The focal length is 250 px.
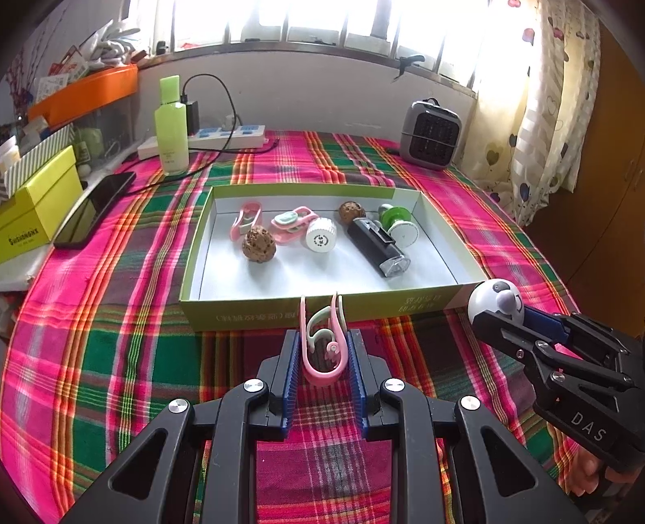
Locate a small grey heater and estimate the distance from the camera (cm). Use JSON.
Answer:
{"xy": [430, 135], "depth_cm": 40.6}

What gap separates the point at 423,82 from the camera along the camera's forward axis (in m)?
0.520

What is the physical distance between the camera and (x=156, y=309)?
0.165 m

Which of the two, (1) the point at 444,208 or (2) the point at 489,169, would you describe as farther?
(2) the point at 489,169

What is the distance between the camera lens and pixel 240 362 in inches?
5.91

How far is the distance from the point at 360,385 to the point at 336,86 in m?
0.653

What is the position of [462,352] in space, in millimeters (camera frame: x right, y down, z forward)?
(115, 73, 174)

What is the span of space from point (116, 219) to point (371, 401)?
331 millimetres

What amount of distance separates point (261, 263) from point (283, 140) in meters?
0.347

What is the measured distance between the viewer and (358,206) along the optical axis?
0.253 meters

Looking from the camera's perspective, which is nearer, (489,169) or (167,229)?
(167,229)

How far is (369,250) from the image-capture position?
226 millimetres

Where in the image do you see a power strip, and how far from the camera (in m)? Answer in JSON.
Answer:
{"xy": [225, 137], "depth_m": 0.381}

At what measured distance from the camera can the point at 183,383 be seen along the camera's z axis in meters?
0.132

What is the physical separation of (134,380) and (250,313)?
10.2 centimetres

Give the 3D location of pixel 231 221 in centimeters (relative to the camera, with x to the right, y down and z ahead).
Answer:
(-9.5, -4.2, 24.7)

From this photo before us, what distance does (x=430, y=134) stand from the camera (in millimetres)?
404

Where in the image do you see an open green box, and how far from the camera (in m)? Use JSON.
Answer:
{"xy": [257, 314], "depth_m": 0.153}

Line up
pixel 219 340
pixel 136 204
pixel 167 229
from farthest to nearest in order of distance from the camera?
1. pixel 136 204
2. pixel 167 229
3. pixel 219 340

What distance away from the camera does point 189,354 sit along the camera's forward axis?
14.6cm

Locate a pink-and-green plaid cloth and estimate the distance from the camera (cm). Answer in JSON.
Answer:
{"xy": [119, 322], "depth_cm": 14.9}

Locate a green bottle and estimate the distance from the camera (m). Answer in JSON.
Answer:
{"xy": [172, 123], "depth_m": 0.267}
